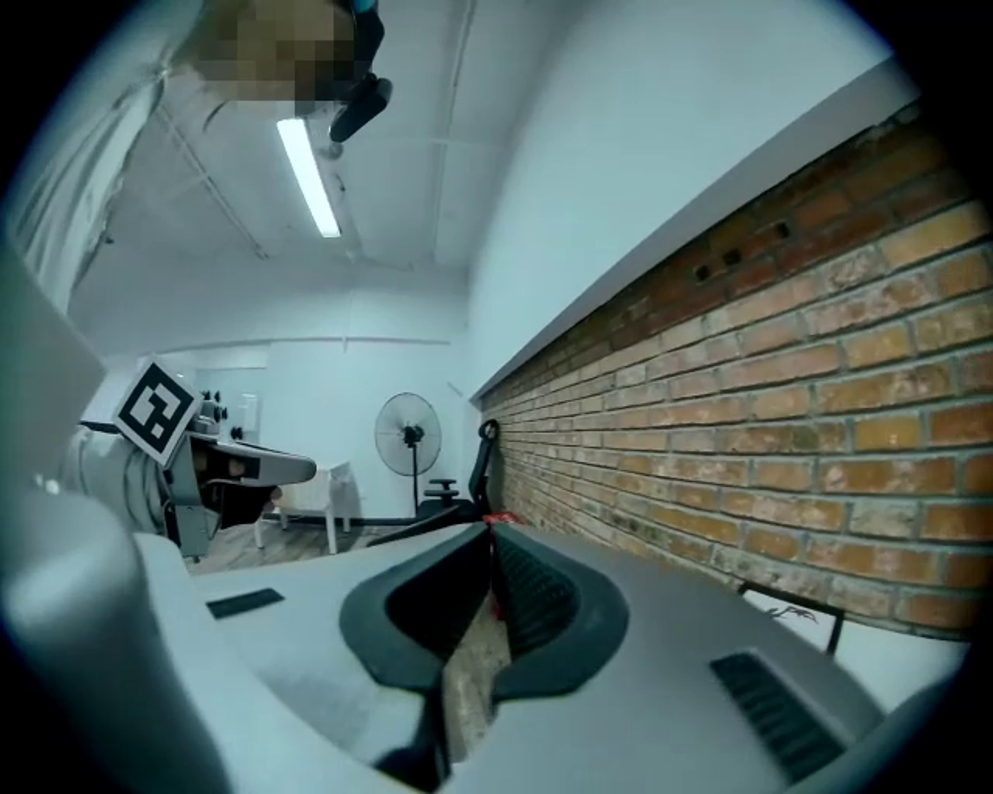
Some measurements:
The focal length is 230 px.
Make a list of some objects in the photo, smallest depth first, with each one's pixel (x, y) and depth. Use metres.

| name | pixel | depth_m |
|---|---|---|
| black office chair | [444, 498] | 1.527 |
| white table | [325, 493] | 1.552 |
| black pedestal fan | [407, 427] | 2.070 |

